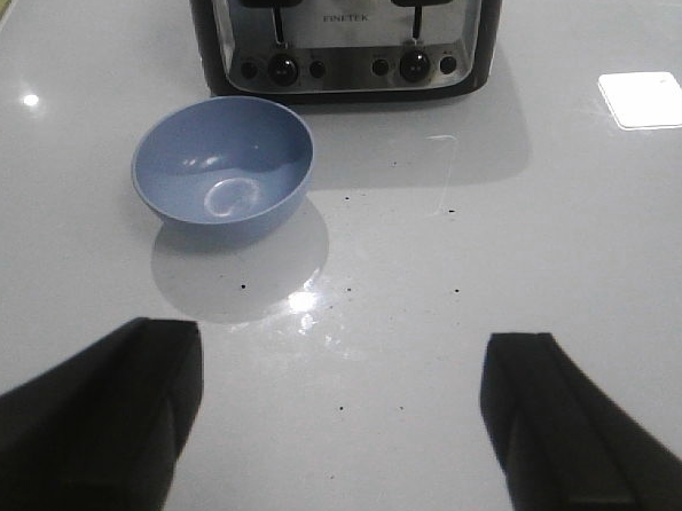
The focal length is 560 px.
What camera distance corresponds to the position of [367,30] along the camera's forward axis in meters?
0.471

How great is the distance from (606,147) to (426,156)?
0.158 meters

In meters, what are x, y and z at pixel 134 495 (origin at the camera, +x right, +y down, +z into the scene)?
(-0.028, 0.032, 0.078)

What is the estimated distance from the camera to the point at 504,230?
1.448 feet

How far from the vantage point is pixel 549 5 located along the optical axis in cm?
62.8

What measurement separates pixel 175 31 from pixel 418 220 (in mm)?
369

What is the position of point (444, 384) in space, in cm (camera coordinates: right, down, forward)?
(6.7, 8.4, 37.0)

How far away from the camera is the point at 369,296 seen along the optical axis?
1.347ft

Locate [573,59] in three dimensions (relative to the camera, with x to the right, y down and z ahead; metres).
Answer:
(0.238, -0.201, 0.569)

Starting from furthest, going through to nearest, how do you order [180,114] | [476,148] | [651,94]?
[651,94] → [476,148] → [180,114]

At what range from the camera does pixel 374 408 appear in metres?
0.362

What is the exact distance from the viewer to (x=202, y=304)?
1.349 feet

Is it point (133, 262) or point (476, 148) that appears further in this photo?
point (476, 148)

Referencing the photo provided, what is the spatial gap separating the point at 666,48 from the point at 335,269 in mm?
434

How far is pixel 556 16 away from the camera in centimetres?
61.4

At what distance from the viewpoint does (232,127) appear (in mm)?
471

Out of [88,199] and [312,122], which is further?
[312,122]

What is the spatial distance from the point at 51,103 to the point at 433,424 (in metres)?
0.466

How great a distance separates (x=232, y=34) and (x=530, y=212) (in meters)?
0.288

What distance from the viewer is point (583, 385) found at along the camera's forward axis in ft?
0.293

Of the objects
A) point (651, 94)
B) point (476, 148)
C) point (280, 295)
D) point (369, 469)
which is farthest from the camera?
point (651, 94)

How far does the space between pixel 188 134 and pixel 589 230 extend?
330mm

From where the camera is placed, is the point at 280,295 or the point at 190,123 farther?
the point at 190,123
